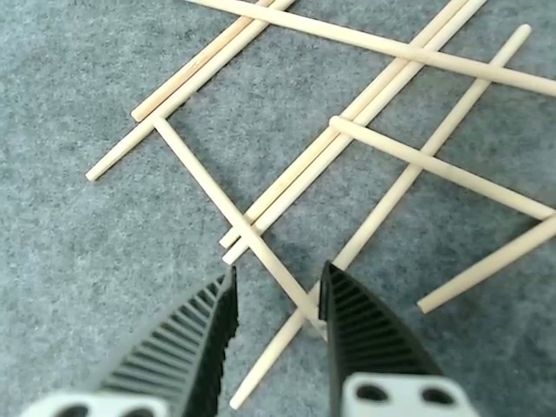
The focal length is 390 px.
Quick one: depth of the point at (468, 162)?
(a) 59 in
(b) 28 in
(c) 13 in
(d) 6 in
d
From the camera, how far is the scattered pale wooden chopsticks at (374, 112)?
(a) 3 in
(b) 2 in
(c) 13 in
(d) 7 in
d
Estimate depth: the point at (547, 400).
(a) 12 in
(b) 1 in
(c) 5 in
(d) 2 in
c
